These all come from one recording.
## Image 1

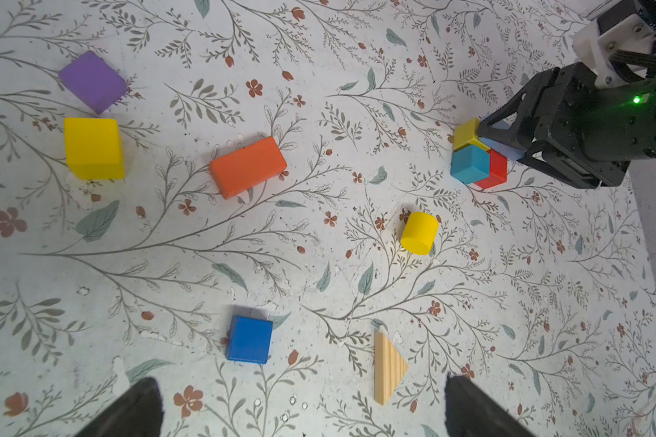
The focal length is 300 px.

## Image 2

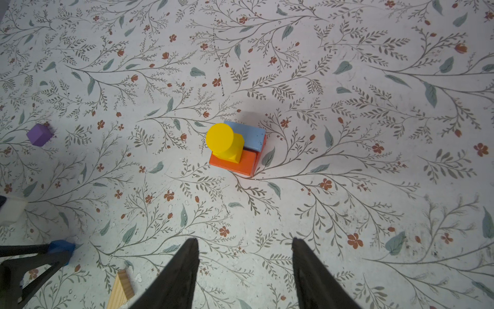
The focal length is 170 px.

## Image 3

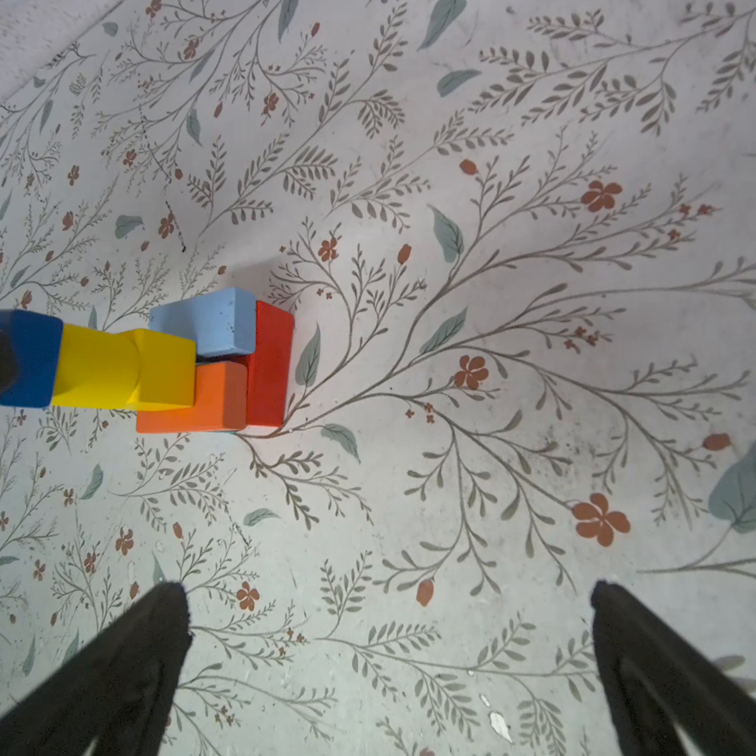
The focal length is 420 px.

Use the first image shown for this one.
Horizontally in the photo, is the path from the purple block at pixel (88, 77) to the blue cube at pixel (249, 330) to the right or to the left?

right

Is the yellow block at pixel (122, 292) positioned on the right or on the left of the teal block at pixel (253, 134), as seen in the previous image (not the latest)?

left

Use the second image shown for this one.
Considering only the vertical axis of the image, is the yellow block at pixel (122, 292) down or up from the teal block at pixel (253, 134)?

down

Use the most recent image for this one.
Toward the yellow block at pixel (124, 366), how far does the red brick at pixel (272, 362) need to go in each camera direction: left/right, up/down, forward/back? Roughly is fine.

left 45 millimetres, down 2 millimetres and back 54 millimetres

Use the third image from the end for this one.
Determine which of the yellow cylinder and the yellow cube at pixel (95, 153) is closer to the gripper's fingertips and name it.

the yellow cube

